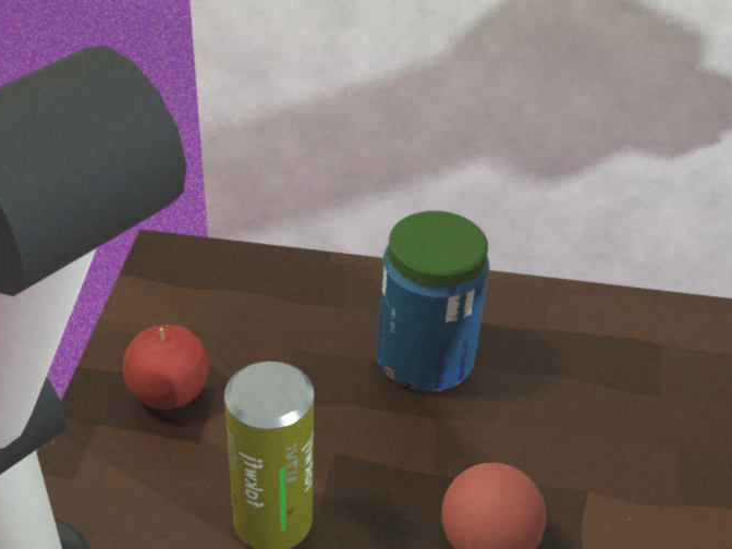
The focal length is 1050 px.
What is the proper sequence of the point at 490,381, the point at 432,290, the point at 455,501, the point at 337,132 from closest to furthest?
the point at 455,501 → the point at 432,290 → the point at 490,381 → the point at 337,132

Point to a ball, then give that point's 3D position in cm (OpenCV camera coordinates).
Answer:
[493, 509], at (7.9, 14.5, 65.1)

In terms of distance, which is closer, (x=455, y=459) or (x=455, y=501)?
(x=455, y=501)

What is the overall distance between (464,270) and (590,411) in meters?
0.163

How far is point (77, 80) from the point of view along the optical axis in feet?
1.064

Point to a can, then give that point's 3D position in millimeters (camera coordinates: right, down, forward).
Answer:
[270,453], at (-56, 106, 619)

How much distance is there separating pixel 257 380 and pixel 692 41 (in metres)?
0.611

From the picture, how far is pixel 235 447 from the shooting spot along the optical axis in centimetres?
62.9

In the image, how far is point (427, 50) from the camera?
105.6 centimetres

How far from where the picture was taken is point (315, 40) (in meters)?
1.065

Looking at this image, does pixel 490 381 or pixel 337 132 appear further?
pixel 337 132

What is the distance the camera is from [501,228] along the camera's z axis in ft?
3.915

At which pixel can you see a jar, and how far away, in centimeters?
(431, 300), 73.4 centimeters

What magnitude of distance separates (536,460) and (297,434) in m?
0.219

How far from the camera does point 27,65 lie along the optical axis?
7.747 feet

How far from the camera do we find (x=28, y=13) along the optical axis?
2.538 meters

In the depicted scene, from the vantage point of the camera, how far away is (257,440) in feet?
2.008

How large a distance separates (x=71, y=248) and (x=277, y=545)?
1.332 ft

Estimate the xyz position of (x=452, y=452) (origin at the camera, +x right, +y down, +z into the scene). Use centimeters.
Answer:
(6.2, 12.9, 76.2)

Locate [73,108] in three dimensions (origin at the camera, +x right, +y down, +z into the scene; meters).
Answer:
(-0.089, -0.050, 0.317)
